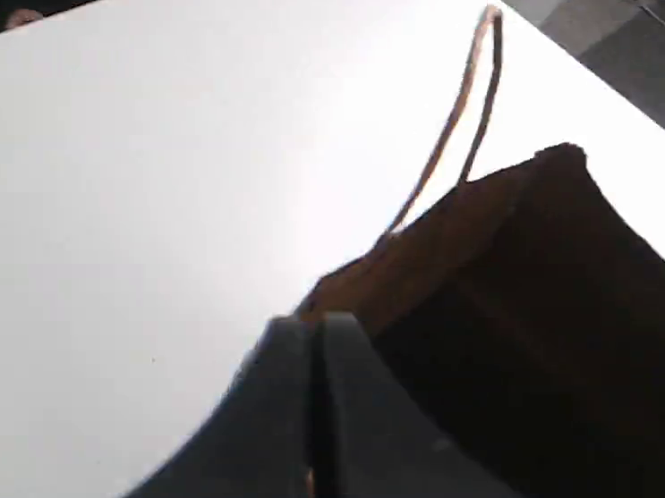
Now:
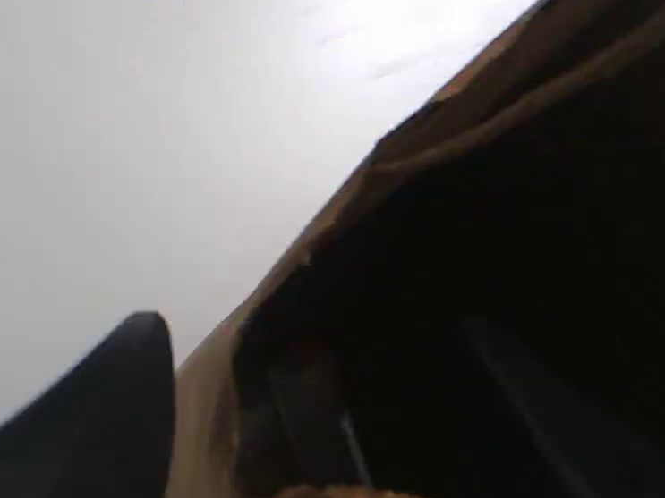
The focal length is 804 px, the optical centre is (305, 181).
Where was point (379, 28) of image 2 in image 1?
[355, 154]
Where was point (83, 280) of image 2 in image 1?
[118, 271]
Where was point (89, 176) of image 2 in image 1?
[135, 211]
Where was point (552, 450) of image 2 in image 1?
on the gripper
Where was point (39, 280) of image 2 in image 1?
[89, 265]
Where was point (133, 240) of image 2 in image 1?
[157, 253]
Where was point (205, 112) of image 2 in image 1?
[221, 185]
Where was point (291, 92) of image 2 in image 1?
[284, 183]
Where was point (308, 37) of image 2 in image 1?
[302, 152]
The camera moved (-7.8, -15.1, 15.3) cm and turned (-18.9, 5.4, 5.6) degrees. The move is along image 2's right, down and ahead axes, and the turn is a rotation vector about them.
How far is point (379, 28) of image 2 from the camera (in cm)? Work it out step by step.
Same point in image 1: (355, 154)
Lens distortion: small
Without the rotation = (355, 154) rotated by (18.9, -5.4, -5.6) degrees = (263, -126)
Parallax in y = -126 − 28 = -154 px
Pixels from centre = -126 − 181 = -307 px
Depth = (focal length × move down − pixels from centre × move ahead) / parallax = (804 × (-15.1) − (-307) × 15.3) / (-154) = (-12140.4 − (-4697.1)) / (-154) = -7443.3 / (-154) = 48.3 cm
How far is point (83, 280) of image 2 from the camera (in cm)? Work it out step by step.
Same point in image 1: (118, 271)
Lens distortion: small
Without the rotation = (118, 271) rotated by (18.9, -5.4, -5.6) degrees = (29, 24)
Parallax in y = 24 − 280 = -256 px
Pixels from centre = 24 − 181 = -157 px
Depth = (focal length × move down − pixels from centre × move ahead) / parallax = (804 × (-15.1) − (-157) × 15.3) / (-256) = (-12140.4 − (-2402.1)) / (-256) = -9738.3 / (-256) = 38.0 cm
